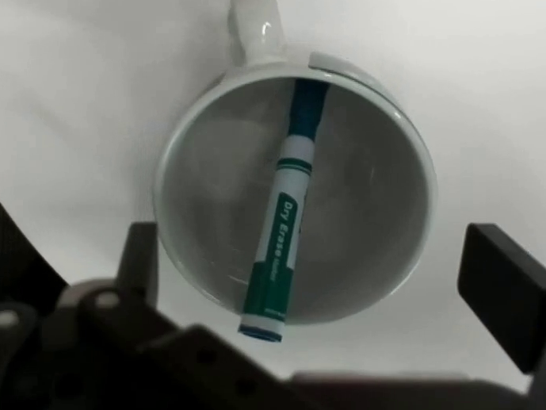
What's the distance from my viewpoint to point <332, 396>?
0.094 m
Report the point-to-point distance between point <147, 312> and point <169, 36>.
0.238 m
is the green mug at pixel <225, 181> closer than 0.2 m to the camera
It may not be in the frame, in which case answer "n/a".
n/a
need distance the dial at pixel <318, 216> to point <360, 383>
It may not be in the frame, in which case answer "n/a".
n/a
